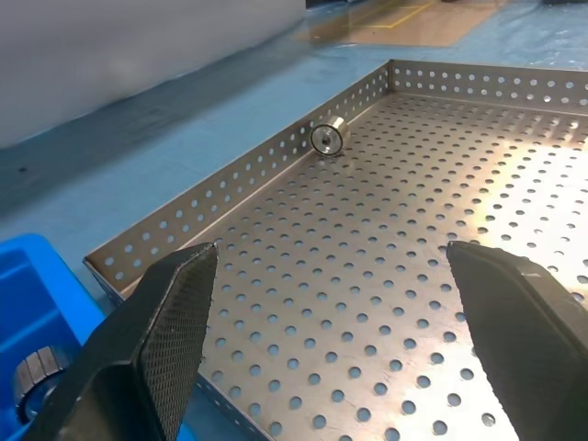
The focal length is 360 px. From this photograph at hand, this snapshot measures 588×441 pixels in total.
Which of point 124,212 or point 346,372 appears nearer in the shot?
point 346,372

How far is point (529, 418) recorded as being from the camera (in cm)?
7.1

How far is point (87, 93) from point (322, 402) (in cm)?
58.3

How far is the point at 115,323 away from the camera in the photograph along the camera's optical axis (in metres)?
0.066

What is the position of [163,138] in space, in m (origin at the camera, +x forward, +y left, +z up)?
(0.470, 0.173, 0.108)

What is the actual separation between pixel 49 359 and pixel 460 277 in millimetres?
200

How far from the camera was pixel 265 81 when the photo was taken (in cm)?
57.9

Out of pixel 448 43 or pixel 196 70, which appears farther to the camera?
pixel 196 70

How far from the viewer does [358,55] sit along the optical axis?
23.84 inches

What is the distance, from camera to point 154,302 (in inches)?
2.73

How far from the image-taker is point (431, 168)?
0.313 metres

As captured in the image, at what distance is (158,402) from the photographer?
65 millimetres

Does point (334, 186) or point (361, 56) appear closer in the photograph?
point (334, 186)

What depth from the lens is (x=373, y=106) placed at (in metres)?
0.431

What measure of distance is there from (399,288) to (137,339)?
185 millimetres

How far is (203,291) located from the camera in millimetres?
93

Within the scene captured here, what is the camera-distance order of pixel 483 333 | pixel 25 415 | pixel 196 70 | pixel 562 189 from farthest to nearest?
1. pixel 196 70
2. pixel 562 189
3. pixel 25 415
4. pixel 483 333

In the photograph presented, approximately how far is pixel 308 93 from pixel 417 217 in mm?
309

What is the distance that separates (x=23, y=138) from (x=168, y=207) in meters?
0.393

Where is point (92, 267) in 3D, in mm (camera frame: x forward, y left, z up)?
(237, 135, -31)

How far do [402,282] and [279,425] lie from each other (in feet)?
0.359

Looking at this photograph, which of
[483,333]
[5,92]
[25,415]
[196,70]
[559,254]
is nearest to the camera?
[483,333]

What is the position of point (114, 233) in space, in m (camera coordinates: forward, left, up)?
(0.323, 0.163, -0.012)
